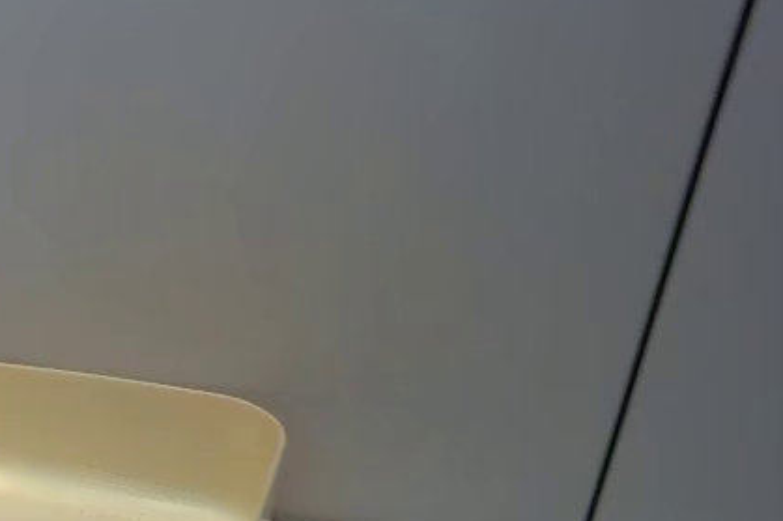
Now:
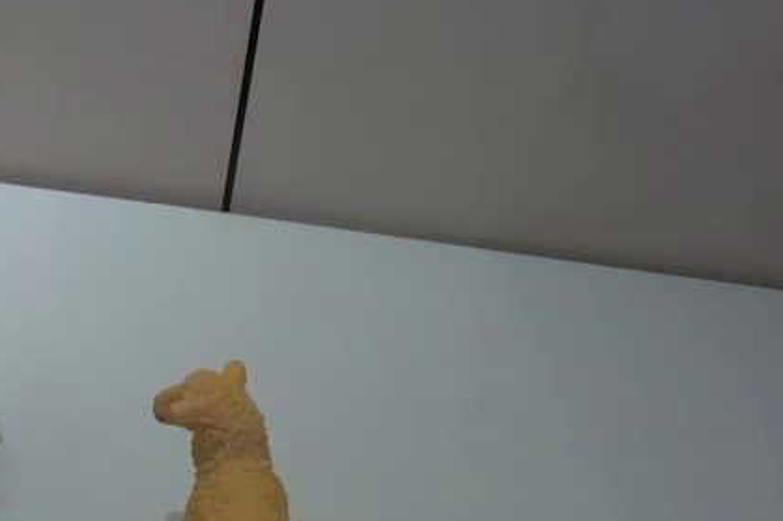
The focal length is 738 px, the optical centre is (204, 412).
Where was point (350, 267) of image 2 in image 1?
out of view
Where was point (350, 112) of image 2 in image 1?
[704, 501]
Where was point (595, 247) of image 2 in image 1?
out of view
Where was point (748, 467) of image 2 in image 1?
out of view
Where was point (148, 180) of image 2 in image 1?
out of view
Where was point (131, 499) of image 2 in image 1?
out of view
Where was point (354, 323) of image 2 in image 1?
out of view
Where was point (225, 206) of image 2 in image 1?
out of view
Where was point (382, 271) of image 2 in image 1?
out of view
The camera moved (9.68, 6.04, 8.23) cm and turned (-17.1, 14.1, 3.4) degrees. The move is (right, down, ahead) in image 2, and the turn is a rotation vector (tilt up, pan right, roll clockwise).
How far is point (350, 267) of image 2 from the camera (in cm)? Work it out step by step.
Match in image 1: out of view, so can't triangulate
Estimated depth ~ 38.2 cm
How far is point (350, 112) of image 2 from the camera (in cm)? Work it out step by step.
Match in image 1: (704, 501)
Lens distortion: small
Without the rotation = (704, 501) rotated by (17.1, -14.1, -3.4) degrees = (475, 259)
Disparity in y = 259 - 112 = 147 px
Pixels from centre = 259 - 412 = -153 px
Depth = (focal length * move down - pixels from centre * move ahead) / disparity = (738 * 6.04 - (-153) * 8.23) / 147 = (4457.52 - (-1259.19)) / 147 = 5716.71 / 147 = 38.9 cm
